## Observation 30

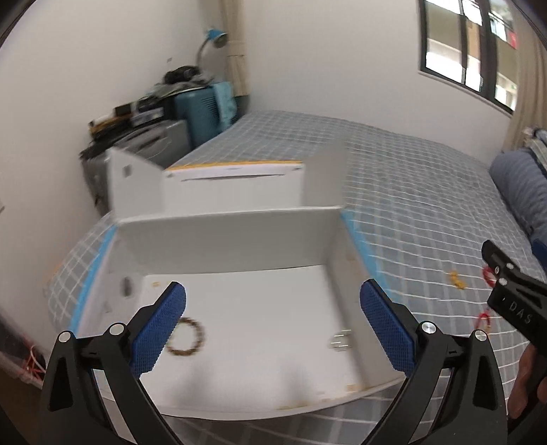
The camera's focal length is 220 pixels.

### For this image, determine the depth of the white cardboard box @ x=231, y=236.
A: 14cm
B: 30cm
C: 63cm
B: 30cm

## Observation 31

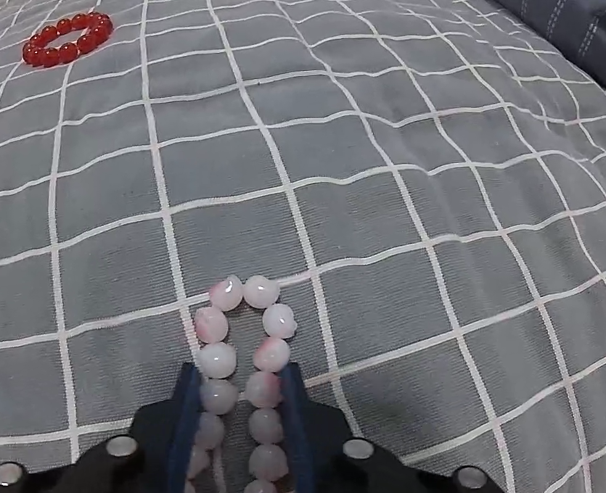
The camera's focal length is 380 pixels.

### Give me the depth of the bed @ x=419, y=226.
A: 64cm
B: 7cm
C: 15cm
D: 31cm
C: 15cm

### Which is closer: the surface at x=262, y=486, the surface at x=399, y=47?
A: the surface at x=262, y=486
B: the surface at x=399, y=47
A: the surface at x=262, y=486

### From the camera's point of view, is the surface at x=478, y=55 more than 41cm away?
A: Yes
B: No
B: No

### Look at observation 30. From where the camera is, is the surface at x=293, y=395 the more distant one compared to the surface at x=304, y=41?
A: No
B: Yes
A: No

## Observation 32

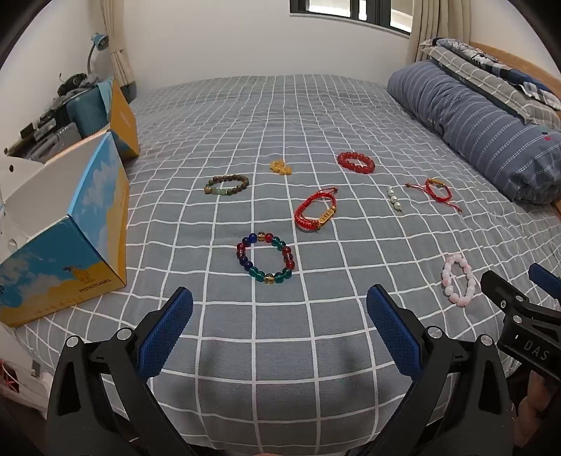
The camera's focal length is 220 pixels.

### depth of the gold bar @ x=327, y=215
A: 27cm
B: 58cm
A: 27cm

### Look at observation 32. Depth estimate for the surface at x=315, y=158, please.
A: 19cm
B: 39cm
B: 39cm

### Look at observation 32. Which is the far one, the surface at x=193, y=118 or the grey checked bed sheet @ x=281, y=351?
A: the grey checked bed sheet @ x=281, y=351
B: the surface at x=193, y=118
B: the surface at x=193, y=118

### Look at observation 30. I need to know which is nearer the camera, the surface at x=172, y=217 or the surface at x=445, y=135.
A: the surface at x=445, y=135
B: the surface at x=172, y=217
B: the surface at x=172, y=217

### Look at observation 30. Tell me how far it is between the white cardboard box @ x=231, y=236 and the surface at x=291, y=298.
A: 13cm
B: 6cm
A: 13cm

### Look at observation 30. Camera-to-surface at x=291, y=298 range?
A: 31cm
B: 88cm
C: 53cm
A: 31cm

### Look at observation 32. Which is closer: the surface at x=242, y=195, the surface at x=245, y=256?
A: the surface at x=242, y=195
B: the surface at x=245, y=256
B: the surface at x=245, y=256

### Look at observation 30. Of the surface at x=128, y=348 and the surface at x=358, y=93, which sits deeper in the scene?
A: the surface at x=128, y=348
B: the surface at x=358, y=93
B: the surface at x=358, y=93

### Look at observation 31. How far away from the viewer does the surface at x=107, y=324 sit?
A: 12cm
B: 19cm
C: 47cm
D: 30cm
A: 12cm

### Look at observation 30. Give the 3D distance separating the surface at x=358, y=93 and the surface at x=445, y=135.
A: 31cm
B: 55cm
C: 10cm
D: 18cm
B: 55cm

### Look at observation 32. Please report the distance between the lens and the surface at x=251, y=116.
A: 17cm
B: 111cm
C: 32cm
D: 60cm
D: 60cm

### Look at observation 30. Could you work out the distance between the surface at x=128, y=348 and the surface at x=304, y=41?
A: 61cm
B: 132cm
B: 132cm

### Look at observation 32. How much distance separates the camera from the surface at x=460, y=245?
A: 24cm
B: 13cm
A: 24cm

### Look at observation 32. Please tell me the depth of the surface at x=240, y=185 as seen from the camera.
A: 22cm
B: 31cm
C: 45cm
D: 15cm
B: 31cm

